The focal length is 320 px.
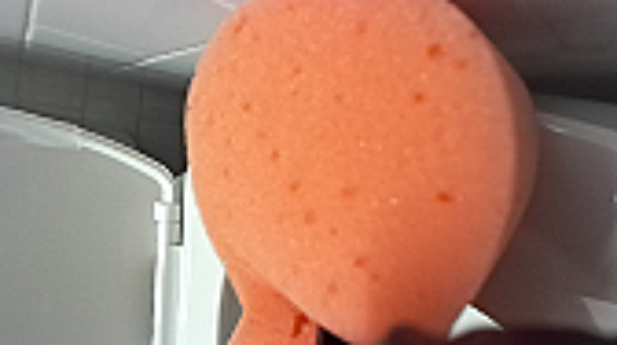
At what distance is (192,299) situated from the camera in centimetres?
29.9

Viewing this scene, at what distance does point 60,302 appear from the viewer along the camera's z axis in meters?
0.28

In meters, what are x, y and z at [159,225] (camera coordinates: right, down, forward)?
(-0.137, 0.049, 0.313)

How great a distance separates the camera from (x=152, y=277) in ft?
1.04

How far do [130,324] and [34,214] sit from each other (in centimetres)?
13.3

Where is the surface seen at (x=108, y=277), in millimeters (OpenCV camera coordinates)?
(-180, 96, 301)

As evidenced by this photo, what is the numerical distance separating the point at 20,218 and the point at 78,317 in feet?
0.34

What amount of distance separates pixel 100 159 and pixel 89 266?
0.10m

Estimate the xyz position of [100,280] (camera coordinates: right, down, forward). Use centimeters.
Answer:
(-18.6, 9.9, 29.9)

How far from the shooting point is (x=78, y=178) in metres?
0.28

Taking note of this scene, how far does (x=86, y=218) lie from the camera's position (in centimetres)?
29.0

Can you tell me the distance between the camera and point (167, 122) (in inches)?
21.82

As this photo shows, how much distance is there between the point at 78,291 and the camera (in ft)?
0.95

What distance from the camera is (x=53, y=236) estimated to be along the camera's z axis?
0.918 feet

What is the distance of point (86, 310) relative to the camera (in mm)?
293

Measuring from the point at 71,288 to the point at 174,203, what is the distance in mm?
115

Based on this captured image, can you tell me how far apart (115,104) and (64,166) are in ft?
0.90
